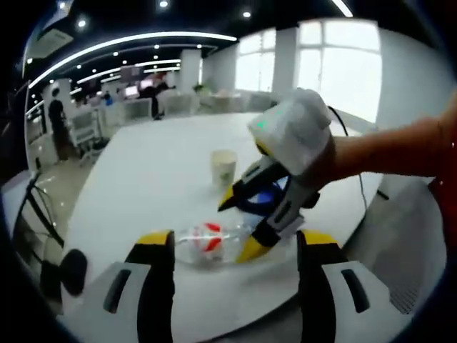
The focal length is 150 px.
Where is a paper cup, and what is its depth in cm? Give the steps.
Pixel: (223, 158)
Opposite edges: (220, 187), (224, 149)
Size in the image = √((224 − 220)² + (187 − 149)²) = 38 px
Actual size ≈ 9.3 cm
Distance = focal length × actual size ÷ size in the image = 150 × 9.3 ÷ 38 = 36.7 cm
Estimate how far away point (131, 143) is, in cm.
60.9
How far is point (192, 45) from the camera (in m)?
3.853
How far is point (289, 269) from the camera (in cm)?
19.2
